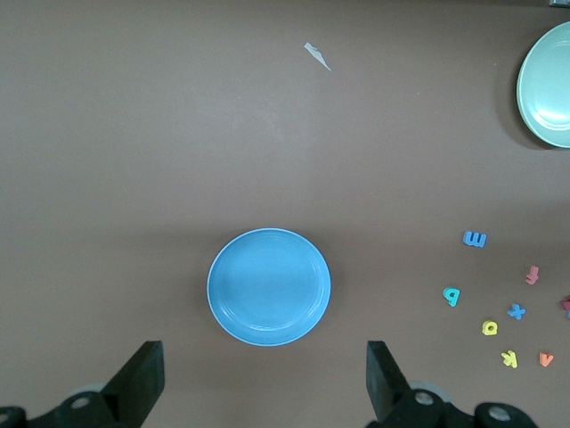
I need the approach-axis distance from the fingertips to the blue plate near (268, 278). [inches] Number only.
15.7
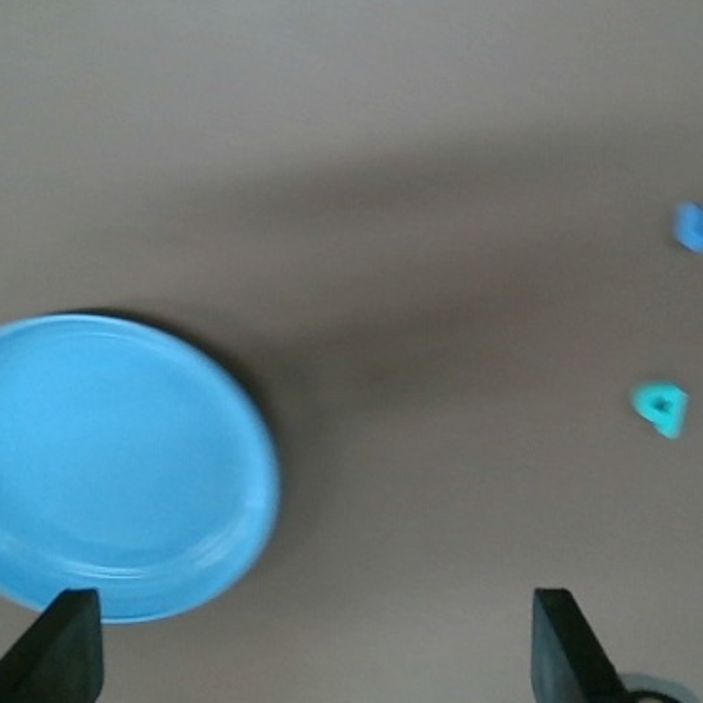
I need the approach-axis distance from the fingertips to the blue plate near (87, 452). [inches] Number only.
10.0
